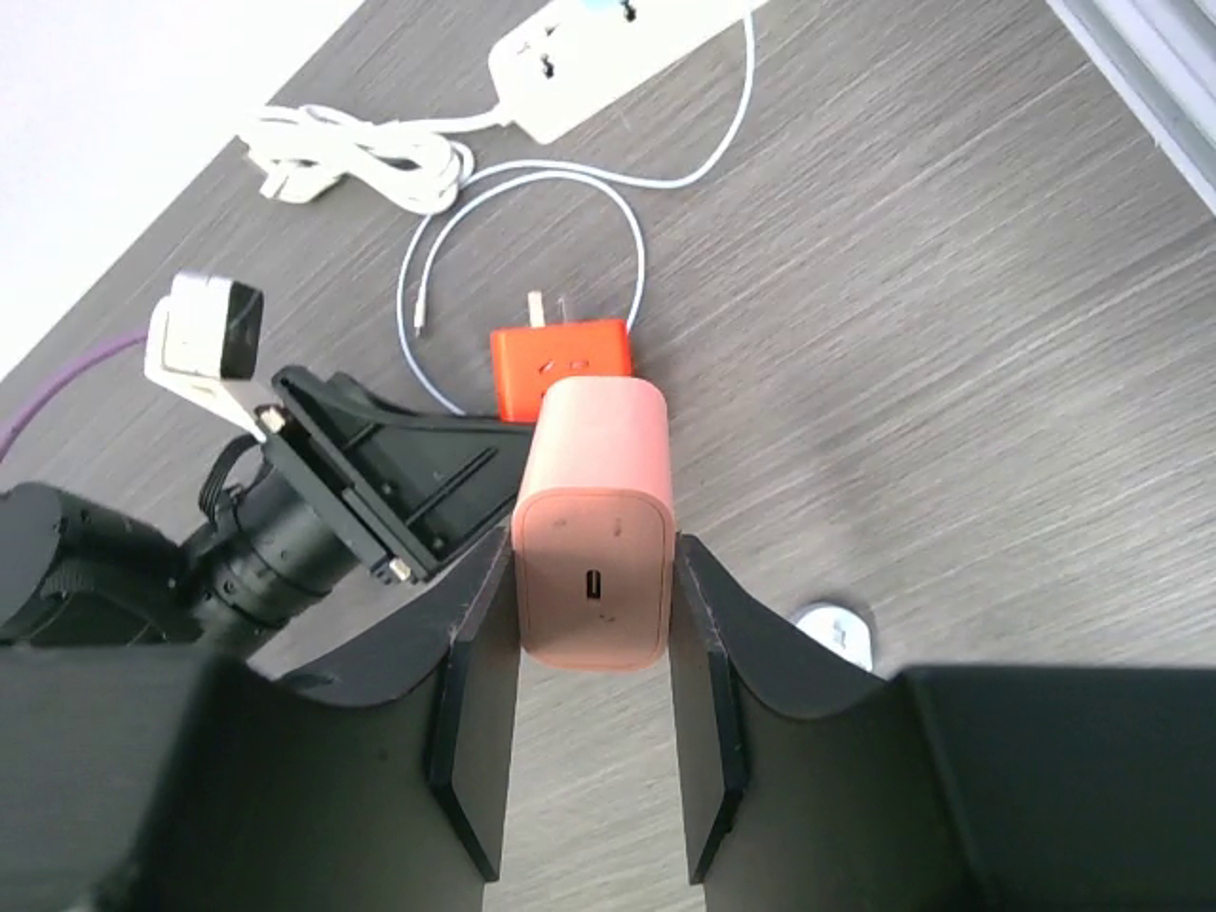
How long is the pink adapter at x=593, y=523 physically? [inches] The span of the pink adapter at x=593, y=523 along its longest direction is 2 in.
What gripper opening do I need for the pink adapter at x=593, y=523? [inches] Side to side, the width of the pink adapter at x=593, y=523 is about 1 in.
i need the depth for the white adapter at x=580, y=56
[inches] Seen from the camera, the white adapter at x=580, y=56 lies at a depth of 15 in.
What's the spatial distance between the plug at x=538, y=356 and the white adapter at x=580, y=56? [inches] The white adapter at x=580, y=56 lies at a distance from the plug at x=538, y=356 of about 7 in.
